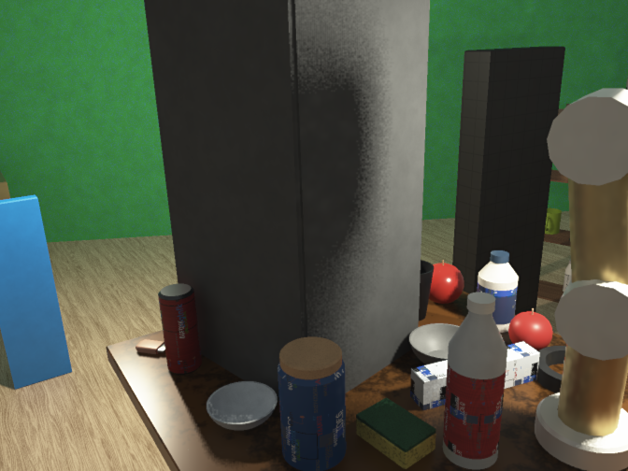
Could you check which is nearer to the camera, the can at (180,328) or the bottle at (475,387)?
the bottle
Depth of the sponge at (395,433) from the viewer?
0.684 m
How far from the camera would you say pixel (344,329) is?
0.781 m
